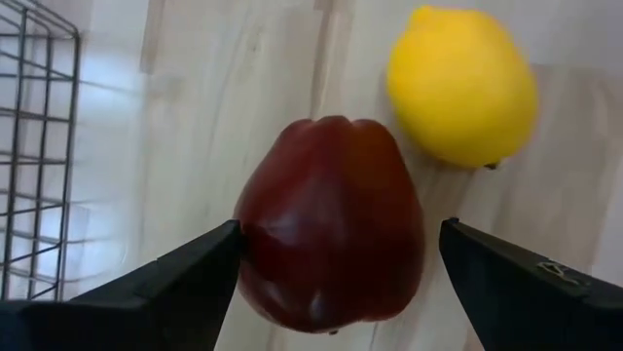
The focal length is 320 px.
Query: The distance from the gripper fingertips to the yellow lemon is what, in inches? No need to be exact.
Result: 3 inches
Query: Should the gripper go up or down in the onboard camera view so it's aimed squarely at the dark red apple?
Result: Up
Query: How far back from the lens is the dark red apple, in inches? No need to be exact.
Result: 4 inches
